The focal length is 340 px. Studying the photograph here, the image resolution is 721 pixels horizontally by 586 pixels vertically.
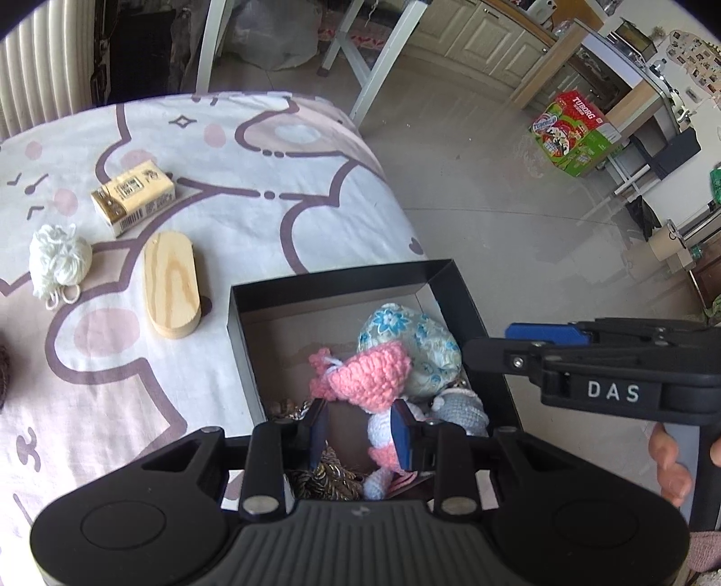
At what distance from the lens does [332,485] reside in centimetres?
21.0

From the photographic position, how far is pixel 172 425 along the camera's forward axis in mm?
219

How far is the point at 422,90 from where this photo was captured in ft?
3.298

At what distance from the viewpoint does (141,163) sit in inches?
11.42

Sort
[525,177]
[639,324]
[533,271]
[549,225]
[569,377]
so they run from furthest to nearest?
[525,177], [549,225], [533,271], [639,324], [569,377]

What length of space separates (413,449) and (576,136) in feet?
5.518

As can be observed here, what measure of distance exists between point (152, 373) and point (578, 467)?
0.269 metres

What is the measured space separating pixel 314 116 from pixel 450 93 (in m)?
1.065

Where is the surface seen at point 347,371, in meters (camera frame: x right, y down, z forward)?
(-0.008, 0.029, 0.233)

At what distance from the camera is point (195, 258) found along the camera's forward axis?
0.904 feet

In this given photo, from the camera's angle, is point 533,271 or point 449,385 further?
point 533,271

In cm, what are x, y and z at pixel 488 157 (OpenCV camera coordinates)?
(43.0, -57.3, 95.9)

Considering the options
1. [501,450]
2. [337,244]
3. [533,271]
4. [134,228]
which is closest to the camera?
[501,450]

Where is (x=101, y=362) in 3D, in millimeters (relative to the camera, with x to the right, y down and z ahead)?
(-205, 26, 210)

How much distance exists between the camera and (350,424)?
27.3cm

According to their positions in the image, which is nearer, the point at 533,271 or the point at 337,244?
the point at 337,244

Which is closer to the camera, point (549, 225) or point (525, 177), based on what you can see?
point (549, 225)

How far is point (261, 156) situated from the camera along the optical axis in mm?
355

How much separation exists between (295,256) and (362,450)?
0.617 feet

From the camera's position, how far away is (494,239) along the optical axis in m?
0.762

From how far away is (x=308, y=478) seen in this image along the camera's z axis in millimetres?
203

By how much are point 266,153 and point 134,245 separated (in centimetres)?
19.7

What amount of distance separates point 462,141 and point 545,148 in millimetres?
730
